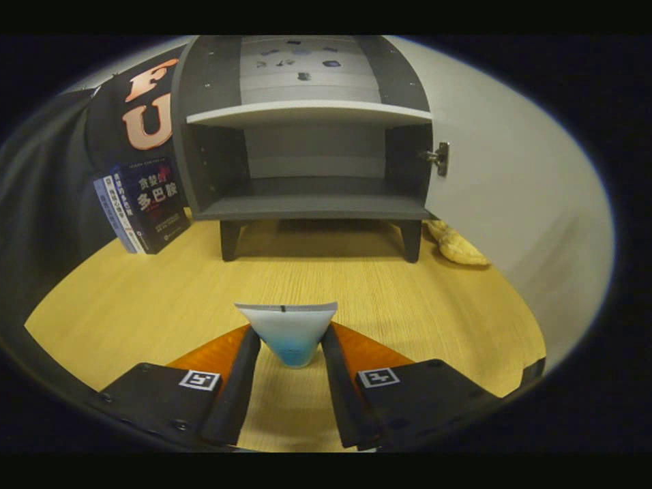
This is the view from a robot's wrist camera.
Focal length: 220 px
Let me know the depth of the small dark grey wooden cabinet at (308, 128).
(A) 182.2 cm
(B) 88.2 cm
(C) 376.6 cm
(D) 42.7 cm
D
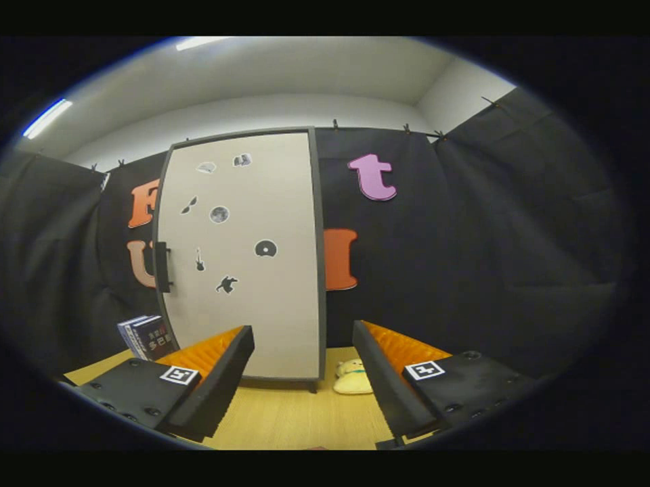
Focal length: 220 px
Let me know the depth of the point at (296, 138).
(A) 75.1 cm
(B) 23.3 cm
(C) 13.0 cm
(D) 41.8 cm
D
